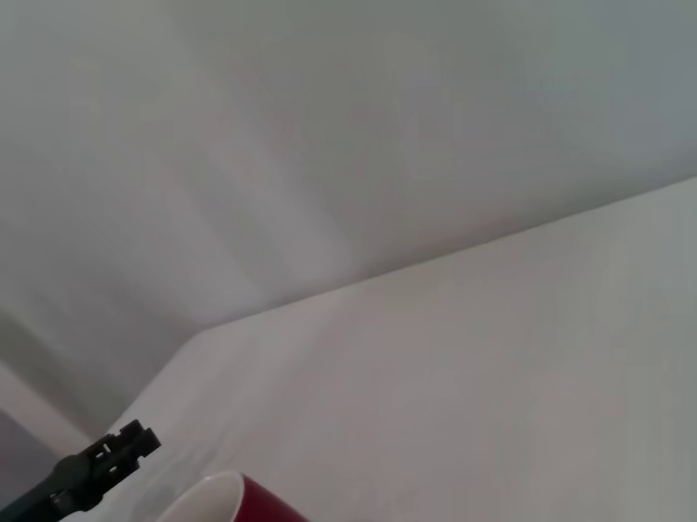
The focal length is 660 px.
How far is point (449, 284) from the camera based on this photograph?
54.3 centimetres

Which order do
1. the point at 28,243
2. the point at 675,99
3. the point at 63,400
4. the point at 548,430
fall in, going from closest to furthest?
1. the point at 548,430
2. the point at 675,99
3. the point at 28,243
4. the point at 63,400

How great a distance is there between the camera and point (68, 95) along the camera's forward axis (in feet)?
2.200

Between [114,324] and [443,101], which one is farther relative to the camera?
[114,324]

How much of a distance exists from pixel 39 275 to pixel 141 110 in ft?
1.440

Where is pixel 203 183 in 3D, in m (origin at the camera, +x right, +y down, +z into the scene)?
(-0.158, -0.082, 0.682)

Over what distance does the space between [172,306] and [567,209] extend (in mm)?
551

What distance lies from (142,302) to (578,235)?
62.7 cm

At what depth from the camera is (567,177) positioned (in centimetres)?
51.0

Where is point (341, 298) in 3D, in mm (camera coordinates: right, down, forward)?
(-15, 37, 677)

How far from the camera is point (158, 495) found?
611 mm

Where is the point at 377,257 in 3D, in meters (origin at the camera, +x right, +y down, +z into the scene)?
(0.021, -0.006, 0.654)

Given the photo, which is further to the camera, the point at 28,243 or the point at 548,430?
the point at 28,243

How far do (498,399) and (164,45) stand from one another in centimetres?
41.1

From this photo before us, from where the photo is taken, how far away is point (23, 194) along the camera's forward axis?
0.831 metres

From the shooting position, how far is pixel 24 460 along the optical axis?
57.23 inches

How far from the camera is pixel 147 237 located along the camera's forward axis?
0.793 metres

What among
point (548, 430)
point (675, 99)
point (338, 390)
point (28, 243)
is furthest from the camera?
point (28, 243)

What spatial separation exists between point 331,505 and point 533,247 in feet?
0.781

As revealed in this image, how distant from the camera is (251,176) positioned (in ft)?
2.123

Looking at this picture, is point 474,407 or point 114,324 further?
point 114,324

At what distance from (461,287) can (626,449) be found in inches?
9.28

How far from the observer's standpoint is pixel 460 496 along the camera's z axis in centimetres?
34.9
